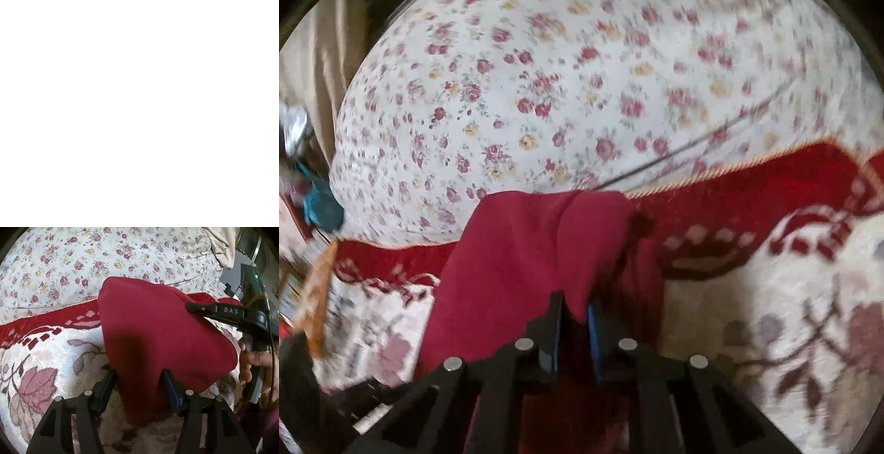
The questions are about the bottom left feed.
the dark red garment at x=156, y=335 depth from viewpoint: 0.129 m
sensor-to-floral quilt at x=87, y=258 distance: 0.207 m
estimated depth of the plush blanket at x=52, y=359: 0.130 m
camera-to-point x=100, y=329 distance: 0.196 m
